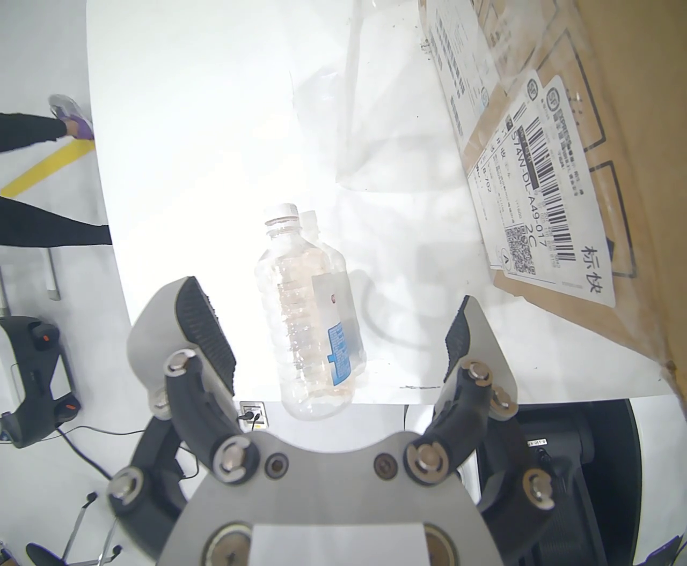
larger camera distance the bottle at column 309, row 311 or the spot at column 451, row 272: The spot at column 451, row 272
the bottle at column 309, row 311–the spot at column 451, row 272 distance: 5 in
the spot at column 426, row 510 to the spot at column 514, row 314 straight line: 9 in
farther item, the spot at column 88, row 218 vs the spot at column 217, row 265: The spot at column 88, row 218
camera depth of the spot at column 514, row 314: 9 in
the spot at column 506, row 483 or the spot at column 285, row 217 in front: The spot at column 506, row 483
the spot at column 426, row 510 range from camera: 2 in
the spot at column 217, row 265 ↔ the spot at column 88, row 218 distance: 55 in
